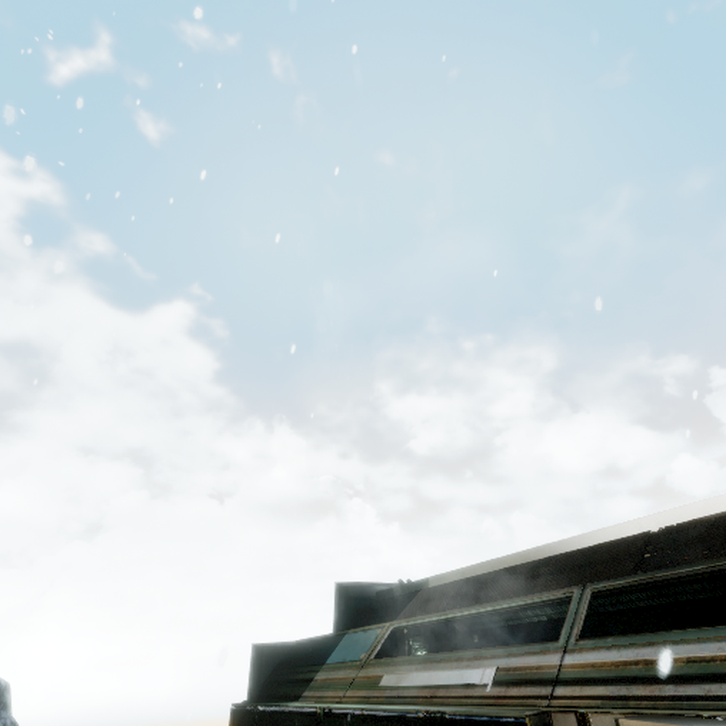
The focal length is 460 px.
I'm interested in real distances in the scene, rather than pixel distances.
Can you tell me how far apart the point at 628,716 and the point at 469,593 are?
4980 millimetres

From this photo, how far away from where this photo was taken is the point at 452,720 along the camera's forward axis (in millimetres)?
4351

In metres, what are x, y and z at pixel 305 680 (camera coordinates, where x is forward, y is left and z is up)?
(7.86, 0.89, -5.13)

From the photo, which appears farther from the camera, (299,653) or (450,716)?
(299,653)

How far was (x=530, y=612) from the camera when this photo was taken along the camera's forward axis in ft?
32.6

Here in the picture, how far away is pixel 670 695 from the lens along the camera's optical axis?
3.16 m

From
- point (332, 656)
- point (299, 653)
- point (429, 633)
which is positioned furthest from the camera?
point (429, 633)

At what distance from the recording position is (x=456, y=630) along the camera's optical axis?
38.7 feet

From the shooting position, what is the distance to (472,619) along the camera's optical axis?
11205 mm

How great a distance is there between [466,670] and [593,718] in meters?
1.75

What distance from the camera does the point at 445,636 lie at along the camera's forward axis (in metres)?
11.6

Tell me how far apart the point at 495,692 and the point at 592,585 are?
1.39 metres

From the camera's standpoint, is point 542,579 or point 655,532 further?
point 542,579

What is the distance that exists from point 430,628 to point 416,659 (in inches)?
249

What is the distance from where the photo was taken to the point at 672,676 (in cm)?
326

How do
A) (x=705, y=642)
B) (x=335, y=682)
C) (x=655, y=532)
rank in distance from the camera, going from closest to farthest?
(x=705, y=642), (x=655, y=532), (x=335, y=682)

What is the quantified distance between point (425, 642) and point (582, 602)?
7.48m

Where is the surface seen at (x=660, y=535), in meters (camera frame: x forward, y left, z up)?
(5.72, -3.82, -2.17)

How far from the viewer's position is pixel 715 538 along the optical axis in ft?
16.0

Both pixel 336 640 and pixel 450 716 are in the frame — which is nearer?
pixel 450 716

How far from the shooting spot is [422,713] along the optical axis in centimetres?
470

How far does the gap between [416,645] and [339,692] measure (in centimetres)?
456

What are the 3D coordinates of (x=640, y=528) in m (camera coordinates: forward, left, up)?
(6.19, -3.85, -2.24)
